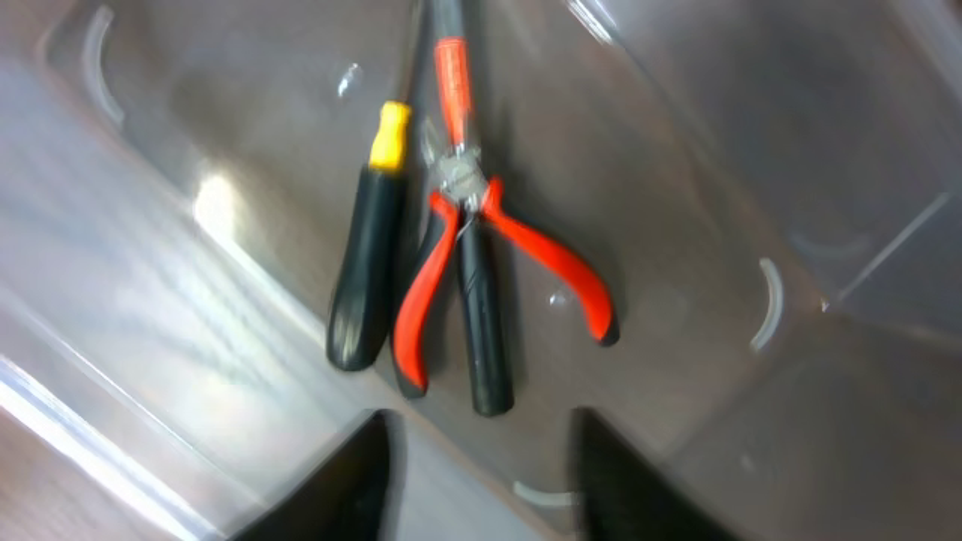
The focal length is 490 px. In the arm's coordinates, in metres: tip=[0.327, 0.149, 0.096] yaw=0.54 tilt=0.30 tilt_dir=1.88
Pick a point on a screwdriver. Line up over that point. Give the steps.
Screwdriver: pixel (363, 302)
Spot straight below the gripper: (459, 323)
Error right in the picture ≈ -0.036 m
Error up in the picture ≈ 0.010 m
Picture right, in the arm's axes = (cos(yaw), sin(yaw)) = (cos(0.54), sin(0.54)) = (0.858, 0.514)
Picture up, in the arm's axes = (-sin(yaw), cos(yaw)) = (-0.514, 0.858)
Move = error right * picture right + error up * picture up = -0.036 * (0.858, 0.514) + 0.010 * (-0.514, 0.858) = (-0.036, -0.010) m
New position = tip + move = (0.327, 0.149) + (-0.036, -0.010) = (0.291, 0.139) m
Distance to move = sqrt((-0.036)^2 + (-0.010)^2) = 0.037 m
Already lined up (within 0.02 m)? 0.037 >= 0.02, so no
